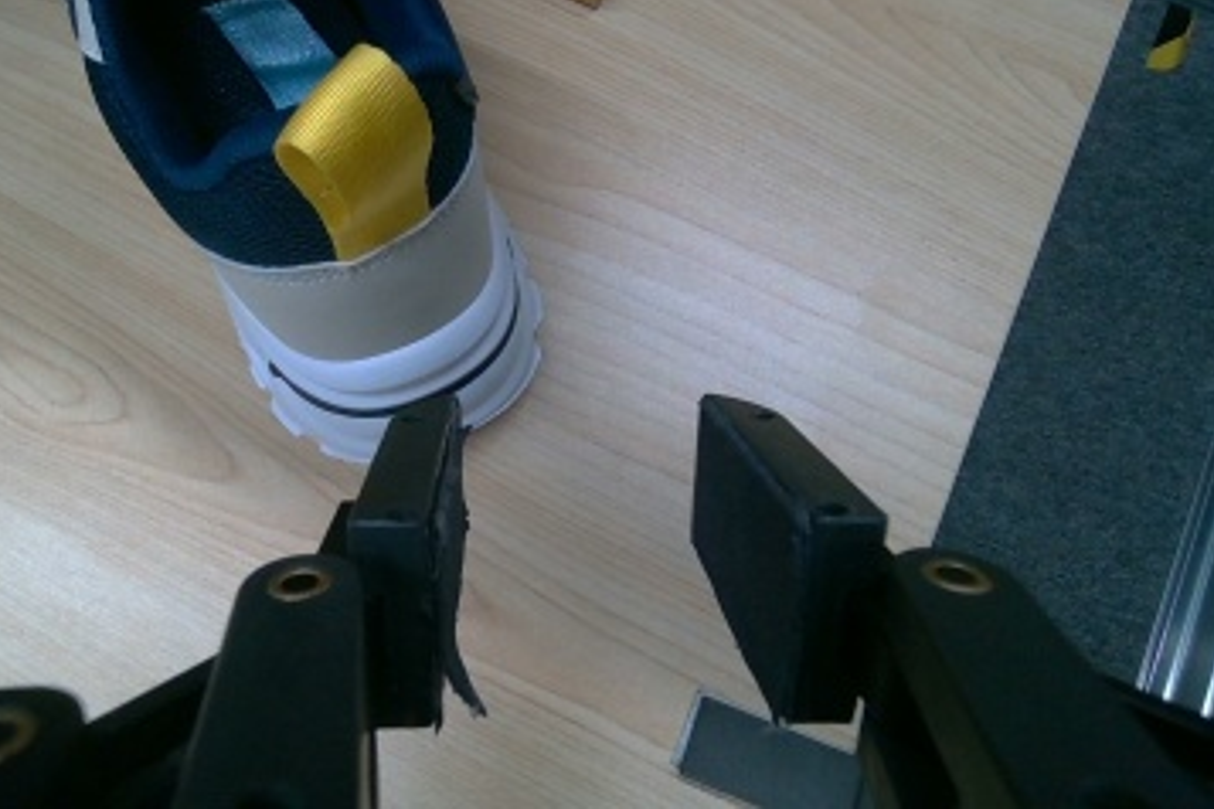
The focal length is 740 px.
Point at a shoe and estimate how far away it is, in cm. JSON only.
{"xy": [341, 181], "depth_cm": 11.0}
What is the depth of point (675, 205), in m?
0.229
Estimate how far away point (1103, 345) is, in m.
0.888
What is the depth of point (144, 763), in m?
0.063
